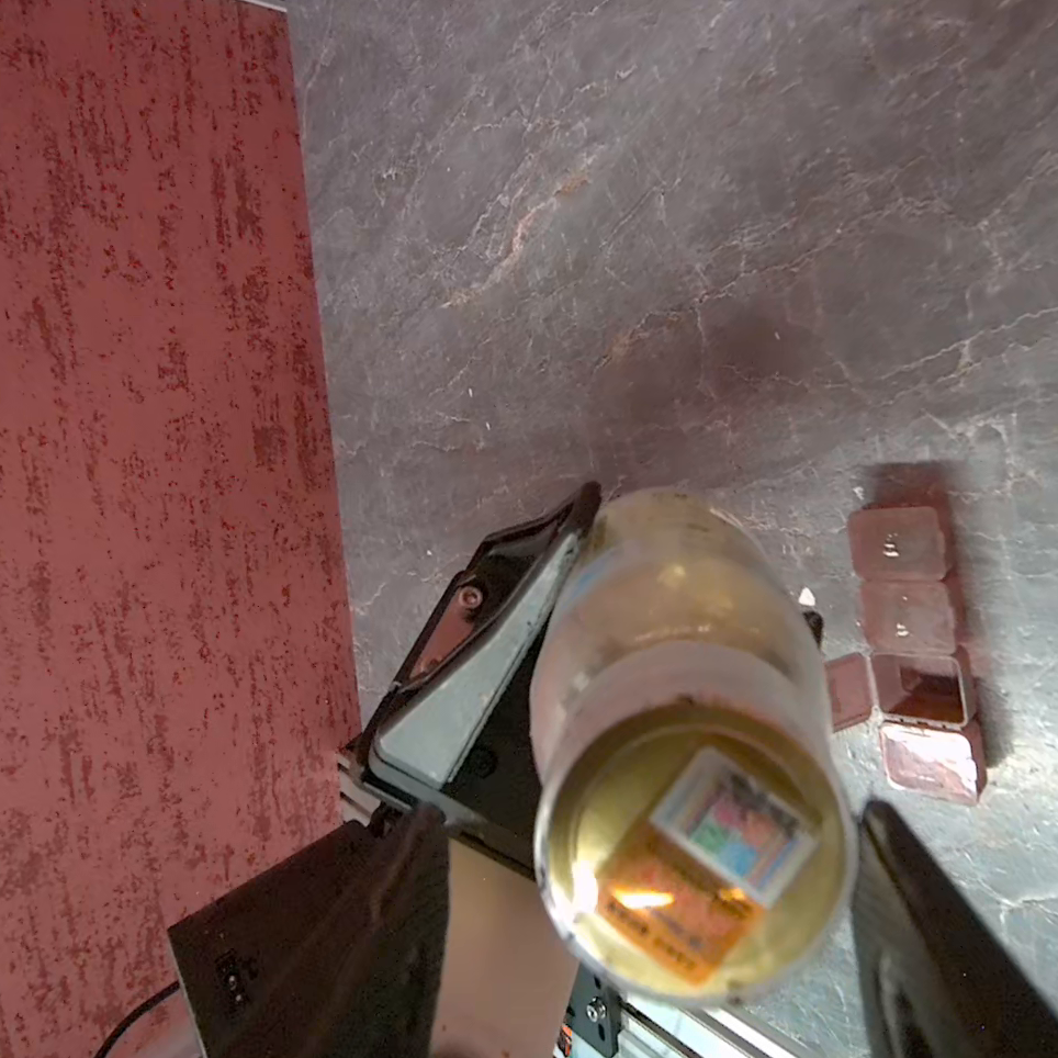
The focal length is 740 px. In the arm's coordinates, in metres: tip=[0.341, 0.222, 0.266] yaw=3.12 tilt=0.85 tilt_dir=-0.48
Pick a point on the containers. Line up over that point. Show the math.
Containers: at (915, 657)
Going straight down, the gripper lands at: (630, 852)
Offset right in the image ≈ -0.064 m, after correcting for the viewing angle (in raw pixels, the point is right of the landing spot)
Offset up in the image ≈ -0.064 m, after correcting for the viewing angle (in raw pixels, the point is above the landing spot)
Image right, in the arm's axes = (cos(yaw), sin(yaw)) = (cos(3.12), sin(3.12)) = (-1.000, 0.022)
Image up, in the arm's axes = (-sin(yaw), cos(yaw)) = (-0.022, -1.000)
Move = offset right × image right + offset up × image up = -0.064 × (-1.000, 0.022) + (-0.064) × (-0.022, -1.000) = (0.065, 0.063) m
New position = tip + move = (0.341, 0.222) + (0.065, 0.063) = (0.406, 0.285) m
Distance to move = √(0.065² + 0.063²) = 0.091 m
Lined up to begin with (within 0.02 m)? 0.091 ≥ 0.02, so no
